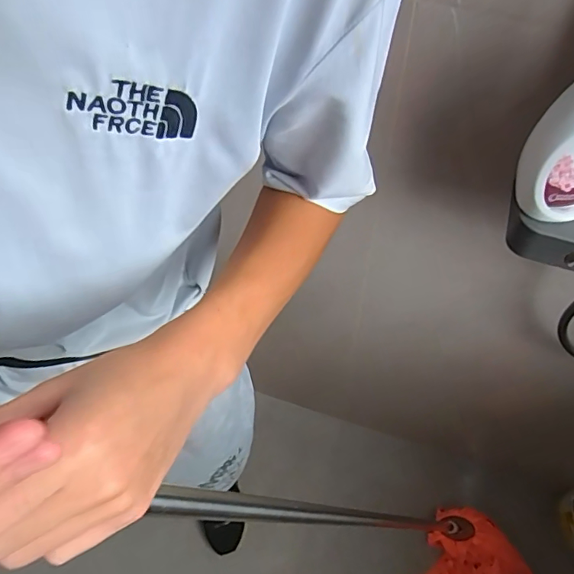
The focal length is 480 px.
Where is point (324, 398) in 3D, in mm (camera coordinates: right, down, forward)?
(110, 326, 1371)

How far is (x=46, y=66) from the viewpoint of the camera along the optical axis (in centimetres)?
22.2

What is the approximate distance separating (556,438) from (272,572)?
871 mm

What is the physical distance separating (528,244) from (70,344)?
1.450 feet

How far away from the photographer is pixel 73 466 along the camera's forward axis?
0.210m

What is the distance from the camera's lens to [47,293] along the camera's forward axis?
12.70 inches

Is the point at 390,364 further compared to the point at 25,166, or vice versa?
the point at 390,364

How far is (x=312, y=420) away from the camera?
136.0 cm

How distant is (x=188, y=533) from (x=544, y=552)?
3.169 ft

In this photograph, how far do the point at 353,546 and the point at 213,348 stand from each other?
1.197 meters

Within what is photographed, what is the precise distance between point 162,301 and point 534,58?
1.394 feet

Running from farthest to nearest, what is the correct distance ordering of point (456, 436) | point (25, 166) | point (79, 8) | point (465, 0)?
point (456, 436) → point (465, 0) → point (25, 166) → point (79, 8)

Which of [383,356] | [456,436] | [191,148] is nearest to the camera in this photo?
[191,148]

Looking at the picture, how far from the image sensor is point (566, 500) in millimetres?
1176

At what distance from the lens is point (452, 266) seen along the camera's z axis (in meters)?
0.754

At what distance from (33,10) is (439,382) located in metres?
1.123

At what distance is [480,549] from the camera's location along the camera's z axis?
1119mm

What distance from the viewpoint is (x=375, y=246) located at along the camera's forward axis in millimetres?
804

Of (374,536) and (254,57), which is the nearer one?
(254,57)

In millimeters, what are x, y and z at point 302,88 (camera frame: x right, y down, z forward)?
(10, -112, 283)

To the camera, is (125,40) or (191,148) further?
(191,148)

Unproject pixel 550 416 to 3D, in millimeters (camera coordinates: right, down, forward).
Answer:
(776, 381, 1328)

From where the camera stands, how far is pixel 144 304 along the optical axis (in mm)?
430
